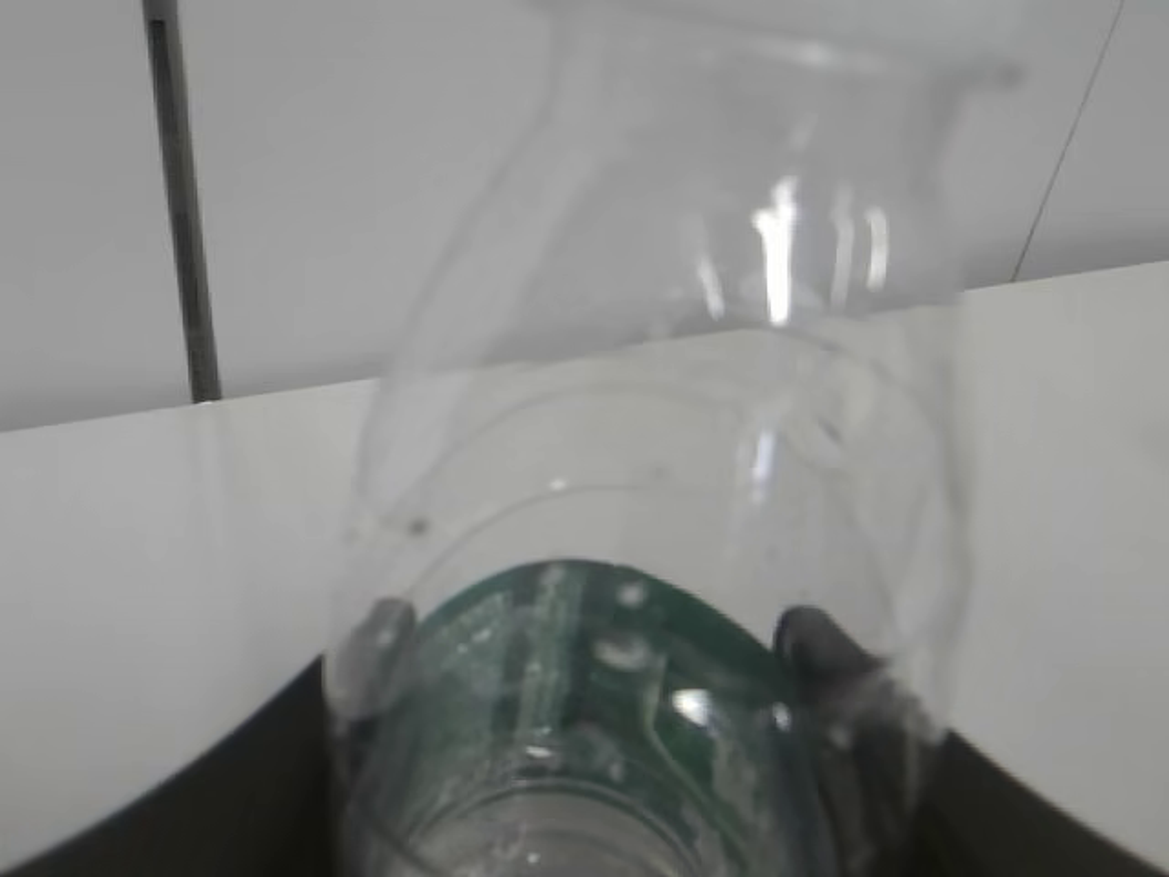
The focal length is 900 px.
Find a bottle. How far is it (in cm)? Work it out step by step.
Position in the image: (663, 433)
Edge pixels: (371, 415), (959, 458)
Size in the image = sqrt((959 - 371)^2 + (458 - 415)^2) = 590 px
Actual size: about 19.8 cm
Distance = focal length * actual size / size in the image = 900 * 19.8 / 590 = 30.2 cm
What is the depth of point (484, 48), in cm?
27.3
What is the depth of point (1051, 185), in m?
0.458
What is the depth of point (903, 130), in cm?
38.6
